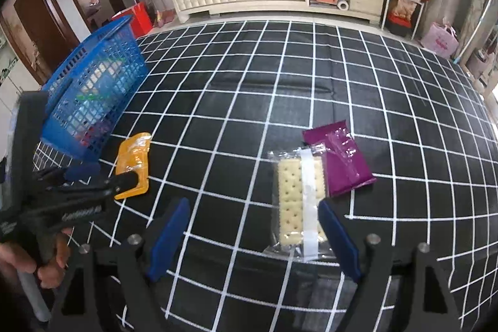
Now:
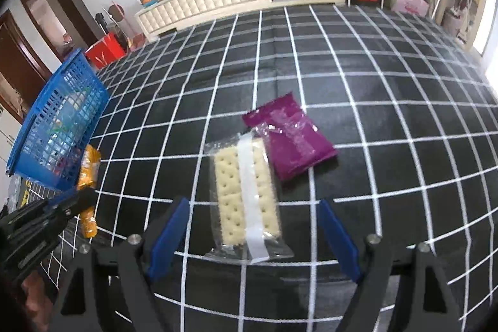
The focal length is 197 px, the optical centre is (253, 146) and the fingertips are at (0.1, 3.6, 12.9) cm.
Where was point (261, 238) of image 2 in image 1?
[316, 241]
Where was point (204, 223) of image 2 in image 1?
[261, 223]
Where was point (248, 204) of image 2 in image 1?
[306, 212]
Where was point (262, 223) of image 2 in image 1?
[316, 230]
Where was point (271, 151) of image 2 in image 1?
[327, 169]
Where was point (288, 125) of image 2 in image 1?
[341, 149]
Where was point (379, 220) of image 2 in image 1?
[394, 237]
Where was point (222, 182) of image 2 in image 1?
[284, 189]
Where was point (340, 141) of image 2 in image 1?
[376, 170]
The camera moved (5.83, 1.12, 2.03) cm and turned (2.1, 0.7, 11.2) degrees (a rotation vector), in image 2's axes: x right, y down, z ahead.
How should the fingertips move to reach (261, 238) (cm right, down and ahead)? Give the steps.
Match in image 1: (316, 241)
Lens distortion: too large to triangulate
Depth ≈ 12.2 cm
Right of the camera ≈ 0.5 cm
Down from the camera ≈ 6.2 cm
From the fingertips = (right, down, depth) - fingertips = (0.5, 6.2, 12.2) - (0.1, 3.6, 12.9) = (0.4, 2.6, -0.7) cm
Between the fingers? no
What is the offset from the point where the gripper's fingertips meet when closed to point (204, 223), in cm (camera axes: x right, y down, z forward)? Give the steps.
Match in image 1: (261, 223)
Lens distortion: too large to triangulate
Depth ≈ 15.3 cm
Right of the camera ≈ -4.1 cm
Down from the camera ≈ 6.6 cm
From the fingertips = (right, down, depth) - fingertips = (-4.1, 6.6, 15.3) - (0.1, 3.6, 12.9) = (-4.2, 3.0, 2.4) cm
Between the fingers? no
